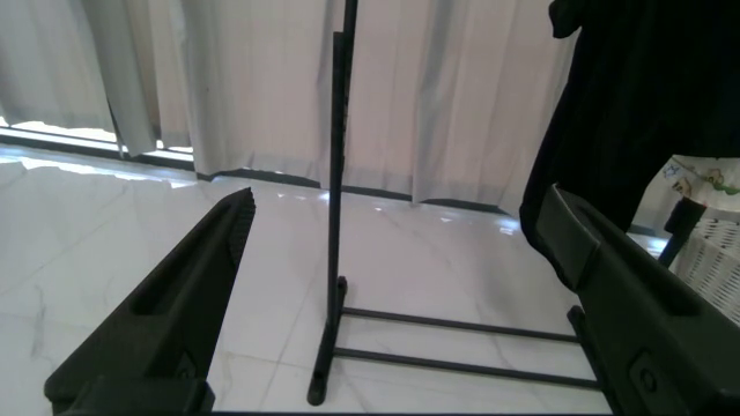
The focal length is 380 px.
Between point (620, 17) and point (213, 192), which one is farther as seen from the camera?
point (213, 192)

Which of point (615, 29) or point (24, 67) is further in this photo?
point (24, 67)

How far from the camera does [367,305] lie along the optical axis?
3.681 feet

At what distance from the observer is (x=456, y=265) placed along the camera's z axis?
1.324m

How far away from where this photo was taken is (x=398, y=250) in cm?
136.9

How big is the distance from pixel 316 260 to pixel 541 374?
745 millimetres

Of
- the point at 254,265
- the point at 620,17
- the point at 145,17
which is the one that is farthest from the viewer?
the point at 145,17

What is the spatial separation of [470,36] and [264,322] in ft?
3.931

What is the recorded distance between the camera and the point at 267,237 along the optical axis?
4.470ft

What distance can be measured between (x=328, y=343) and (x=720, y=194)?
84.9 centimetres

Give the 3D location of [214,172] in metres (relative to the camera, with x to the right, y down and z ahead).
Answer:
(-0.696, -0.173, 1.679)

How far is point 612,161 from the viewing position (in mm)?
641

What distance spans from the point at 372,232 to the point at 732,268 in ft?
3.326

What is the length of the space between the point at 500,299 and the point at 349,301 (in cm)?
47.8

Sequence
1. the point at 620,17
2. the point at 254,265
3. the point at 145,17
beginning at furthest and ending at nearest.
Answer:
1. the point at 145,17
2. the point at 254,265
3. the point at 620,17

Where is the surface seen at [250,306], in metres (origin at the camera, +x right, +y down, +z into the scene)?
(-0.340, 0.274, 1.071)

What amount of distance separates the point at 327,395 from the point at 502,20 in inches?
52.36

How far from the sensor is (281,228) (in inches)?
56.01

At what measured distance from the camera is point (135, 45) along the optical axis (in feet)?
4.941

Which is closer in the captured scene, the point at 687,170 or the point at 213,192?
the point at 687,170

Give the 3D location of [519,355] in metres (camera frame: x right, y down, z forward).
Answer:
(0.406, 0.389, 1.007)

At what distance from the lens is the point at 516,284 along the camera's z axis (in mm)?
1257

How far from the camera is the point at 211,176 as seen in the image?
1.686 metres
